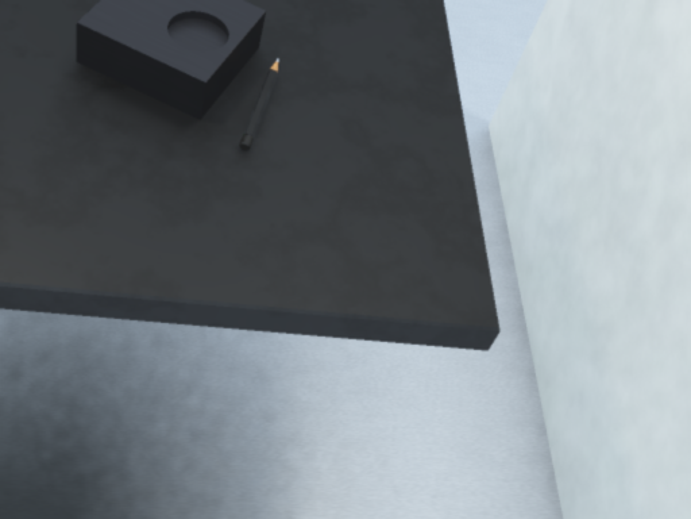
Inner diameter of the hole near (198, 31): 4.8 centimeters
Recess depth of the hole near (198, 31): 0.7 centimeters
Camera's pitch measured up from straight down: 40°
